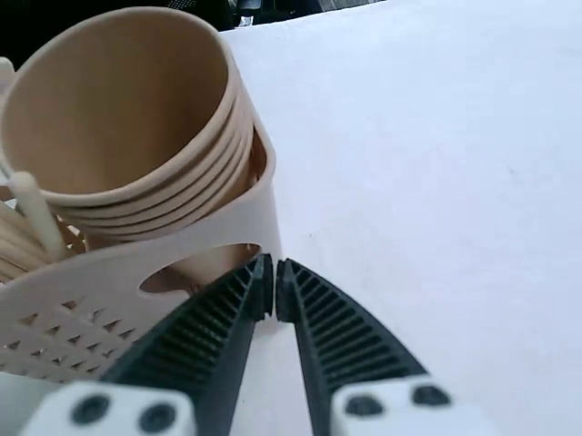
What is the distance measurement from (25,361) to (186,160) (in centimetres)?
12.2

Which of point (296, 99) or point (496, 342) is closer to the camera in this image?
point (496, 342)

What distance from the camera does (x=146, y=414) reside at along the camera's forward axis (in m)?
0.073

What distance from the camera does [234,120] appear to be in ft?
0.406

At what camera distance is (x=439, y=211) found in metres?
0.303

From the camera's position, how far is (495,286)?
271mm

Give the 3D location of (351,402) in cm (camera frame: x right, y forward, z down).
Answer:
(1.2, 7.7, 3.5)

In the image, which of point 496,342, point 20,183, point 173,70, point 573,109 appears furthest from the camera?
point 573,109

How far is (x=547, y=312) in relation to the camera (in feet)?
0.854

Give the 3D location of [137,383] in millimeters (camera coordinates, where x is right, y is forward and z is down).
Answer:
(-29, 83, 34)

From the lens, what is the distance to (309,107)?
367 mm

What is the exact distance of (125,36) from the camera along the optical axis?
0.451 feet

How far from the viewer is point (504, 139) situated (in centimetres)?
33.2

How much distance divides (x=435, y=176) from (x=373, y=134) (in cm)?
6.2

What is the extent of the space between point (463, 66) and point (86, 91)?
1.108ft

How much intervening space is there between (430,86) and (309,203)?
0.161m

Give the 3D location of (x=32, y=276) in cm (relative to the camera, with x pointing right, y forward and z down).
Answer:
(-7.9, 12.9, 2.0)

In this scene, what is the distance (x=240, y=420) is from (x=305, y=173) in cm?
18.1

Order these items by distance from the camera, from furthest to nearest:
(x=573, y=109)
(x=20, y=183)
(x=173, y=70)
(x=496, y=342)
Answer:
(x=573, y=109)
(x=496, y=342)
(x=173, y=70)
(x=20, y=183)

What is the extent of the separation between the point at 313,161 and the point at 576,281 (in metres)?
0.200

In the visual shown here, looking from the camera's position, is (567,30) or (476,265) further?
(567,30)

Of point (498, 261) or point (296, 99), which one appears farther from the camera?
point (296, 99)

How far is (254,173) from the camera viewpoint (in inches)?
5.63
